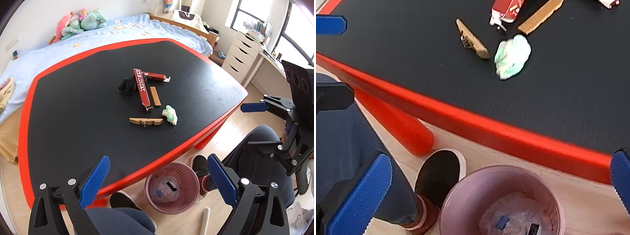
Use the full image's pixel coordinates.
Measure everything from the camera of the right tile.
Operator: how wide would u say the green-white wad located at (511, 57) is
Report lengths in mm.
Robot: 34
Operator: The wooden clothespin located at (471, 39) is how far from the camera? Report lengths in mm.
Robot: 244
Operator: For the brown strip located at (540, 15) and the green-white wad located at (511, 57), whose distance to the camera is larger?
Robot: brown strip
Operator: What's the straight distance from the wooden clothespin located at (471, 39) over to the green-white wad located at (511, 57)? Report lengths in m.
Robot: 0.046
